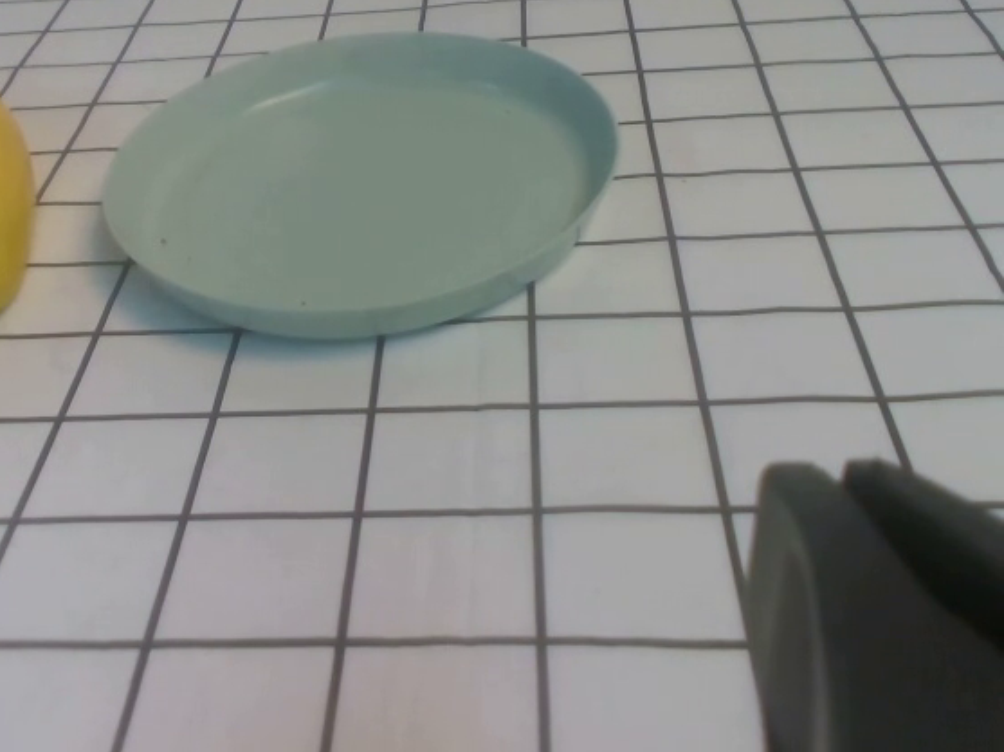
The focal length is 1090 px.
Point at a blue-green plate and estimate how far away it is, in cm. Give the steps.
Location: (365, 186)
Endpoints: (103, 208), (613, 166)
Span in pixels = √((613 - 103)² + (208 - 166)²) = 512 px
Actual span ≈ 18.4 cm
Depth = focal length × actual span / span in pixels = 1090 × 18.4 / 512 = 39.2 cm
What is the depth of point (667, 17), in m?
0.513
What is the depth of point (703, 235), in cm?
38.2
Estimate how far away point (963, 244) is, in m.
0.367
